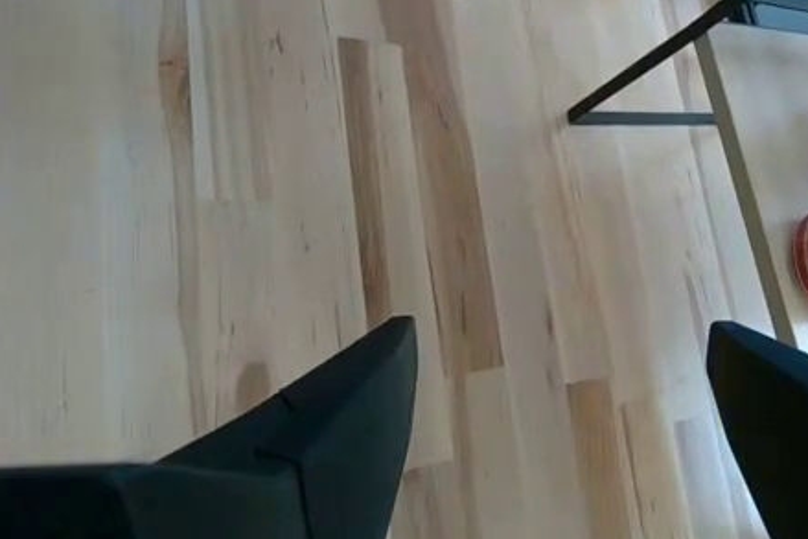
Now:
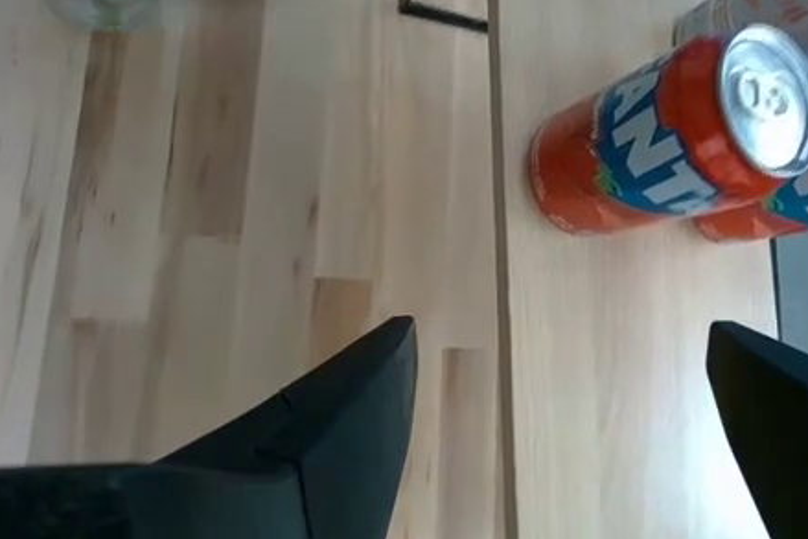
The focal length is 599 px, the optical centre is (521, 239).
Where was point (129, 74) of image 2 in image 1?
[389, 237]
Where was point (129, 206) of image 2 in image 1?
[417, 357]
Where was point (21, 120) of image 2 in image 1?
[323, 301]
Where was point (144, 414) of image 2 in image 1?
out of view
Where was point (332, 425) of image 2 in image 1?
on the gripper
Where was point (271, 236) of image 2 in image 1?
[524, 355]
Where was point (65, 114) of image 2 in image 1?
[352, 287]
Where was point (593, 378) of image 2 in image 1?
out of view
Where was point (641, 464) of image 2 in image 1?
out of view
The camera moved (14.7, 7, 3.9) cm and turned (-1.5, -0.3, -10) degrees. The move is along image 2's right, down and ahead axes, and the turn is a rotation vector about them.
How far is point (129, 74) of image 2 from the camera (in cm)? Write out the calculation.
Same point in image 1: (389, 237)
Lens distortion: small
With the camera's turn undone = (389, 237) rotated by (1.5, 0.3, 10) degrees = (396, 199)
Disparity in x = 396 - 129 = 267 px
Pixels from centre = 396 - 521 = -125 px
Depth = (focal length × move right - pixels from centre × move ahead) / disparity = (599 × 14.7 - (-125) × 3.9) / 267 = (8805.3 - (-487.5)) / 267 = 9292.8 / 267 = 34.8 cm
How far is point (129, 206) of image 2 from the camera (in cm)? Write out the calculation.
Same point in image 1: (417, 357)
Lens distortion: small
With the camera's turn undone = (417, 357) rotated by (1.5, 0.3, 10) degrees = (403, 321)
Disparity in x = 403 - 129 = 274 px
Pixels from centre = 403 - 521 = -118 px
Depth = (focal length × move right - pixels from centre × move ahead) / disparity = (599 × 14.7 - (-118) × 3.9) / 274 = (8805.3 - (-460.2)) / 274 = 9265.5 / 274 = 33.8 cm
